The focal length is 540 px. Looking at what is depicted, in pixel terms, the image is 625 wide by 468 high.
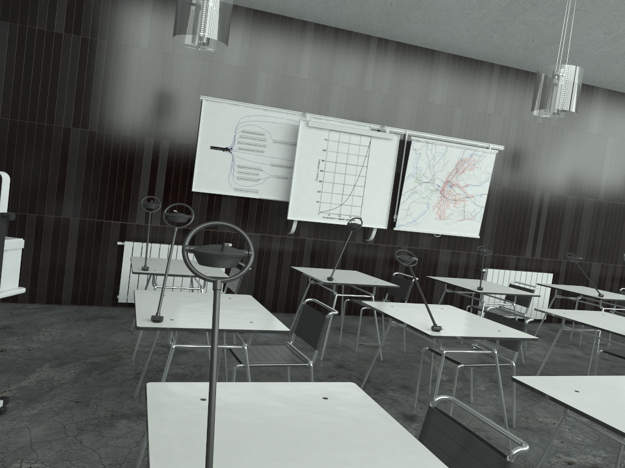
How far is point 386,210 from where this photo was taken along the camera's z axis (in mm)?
6179

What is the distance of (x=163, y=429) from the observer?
137cm

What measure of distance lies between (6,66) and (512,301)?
17.8 feet

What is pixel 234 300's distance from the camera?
10.4 ft

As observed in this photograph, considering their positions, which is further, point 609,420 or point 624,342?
point 624,342

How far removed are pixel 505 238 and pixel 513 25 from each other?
8.51ft

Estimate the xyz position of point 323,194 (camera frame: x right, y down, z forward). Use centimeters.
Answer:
(12, -43, 592)

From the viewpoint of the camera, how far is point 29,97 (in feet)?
16.9

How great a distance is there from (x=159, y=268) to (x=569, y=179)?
5663mm

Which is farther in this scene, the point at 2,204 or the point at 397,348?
the point at 397,348

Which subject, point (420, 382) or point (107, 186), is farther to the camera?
point (107, 186)

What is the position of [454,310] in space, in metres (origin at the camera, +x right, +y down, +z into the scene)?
(0.96, 0.52, 3.65)

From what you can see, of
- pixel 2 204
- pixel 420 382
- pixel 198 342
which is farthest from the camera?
pixel 198 342

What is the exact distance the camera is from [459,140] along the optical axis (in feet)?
21.9

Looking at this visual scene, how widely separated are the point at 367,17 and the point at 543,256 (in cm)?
389

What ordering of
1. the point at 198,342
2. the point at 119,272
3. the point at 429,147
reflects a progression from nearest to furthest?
the point at 198,342
the point at 119,272
the point at 429,147

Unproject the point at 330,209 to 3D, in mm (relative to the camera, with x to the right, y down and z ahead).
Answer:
(198, -272, 5959)

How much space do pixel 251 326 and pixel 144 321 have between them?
1.60 feet

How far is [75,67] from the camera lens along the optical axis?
525 centimetres

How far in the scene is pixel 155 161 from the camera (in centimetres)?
554

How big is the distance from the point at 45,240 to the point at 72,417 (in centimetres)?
288

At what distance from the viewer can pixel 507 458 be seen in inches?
54.7

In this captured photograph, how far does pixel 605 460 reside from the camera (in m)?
3.08
